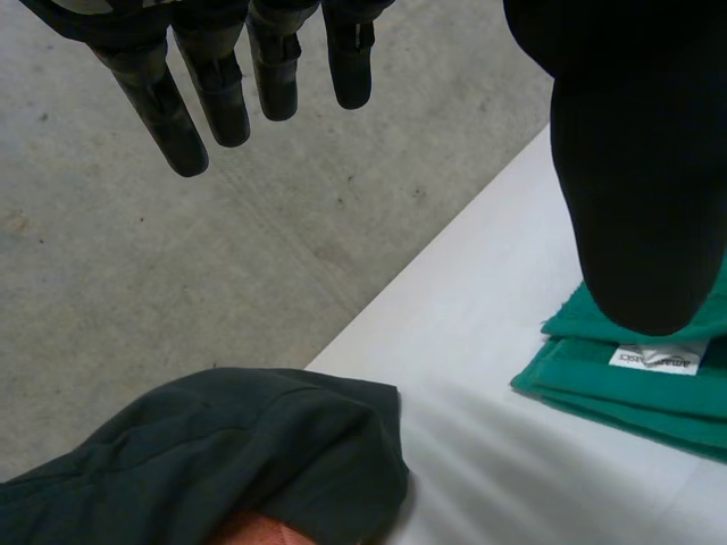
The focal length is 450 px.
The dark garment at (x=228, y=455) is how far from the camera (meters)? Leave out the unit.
0.255
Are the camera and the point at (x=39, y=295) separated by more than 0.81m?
No.
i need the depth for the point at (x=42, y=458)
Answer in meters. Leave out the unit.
0.583
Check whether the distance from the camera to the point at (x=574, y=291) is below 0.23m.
No.
